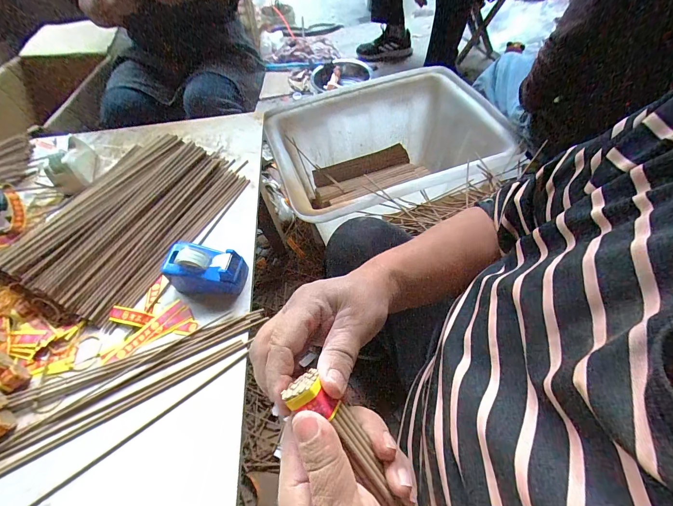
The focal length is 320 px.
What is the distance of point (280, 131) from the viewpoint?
0.907 m

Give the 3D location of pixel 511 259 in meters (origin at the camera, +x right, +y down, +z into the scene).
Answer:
(0.135, 0.005, 0.248)

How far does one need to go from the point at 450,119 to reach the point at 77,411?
1.035m

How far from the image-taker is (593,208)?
0.186m

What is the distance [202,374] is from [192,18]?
81.6 cm

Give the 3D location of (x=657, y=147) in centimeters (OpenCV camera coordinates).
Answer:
(17.1, -5.6, 17.1)

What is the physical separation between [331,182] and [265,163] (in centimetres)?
35.7

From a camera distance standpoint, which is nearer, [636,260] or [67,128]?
[636,260]

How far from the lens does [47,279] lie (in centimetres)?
44.1

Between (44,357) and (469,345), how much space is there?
1.707 ft

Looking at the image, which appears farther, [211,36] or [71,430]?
[211,36]

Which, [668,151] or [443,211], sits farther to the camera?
[443,211]

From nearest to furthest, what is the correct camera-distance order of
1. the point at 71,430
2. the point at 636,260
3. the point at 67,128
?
the point at 636,260 → the point at 71,430 → the point at 67,128

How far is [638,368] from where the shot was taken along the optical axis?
0.433ft

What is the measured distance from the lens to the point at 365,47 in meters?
1.611

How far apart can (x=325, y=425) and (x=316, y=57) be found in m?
1.842

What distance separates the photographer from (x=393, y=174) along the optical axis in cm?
97.9

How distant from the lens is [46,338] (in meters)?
0.424

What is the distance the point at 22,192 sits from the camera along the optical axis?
59.8 centimetres

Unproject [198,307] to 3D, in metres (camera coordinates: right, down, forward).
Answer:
(-0.192, 0.076, 0.448)

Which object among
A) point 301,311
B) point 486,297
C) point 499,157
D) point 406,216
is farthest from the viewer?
point 499,157

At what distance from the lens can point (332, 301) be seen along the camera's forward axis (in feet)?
0.705

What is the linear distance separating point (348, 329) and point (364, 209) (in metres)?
0.515
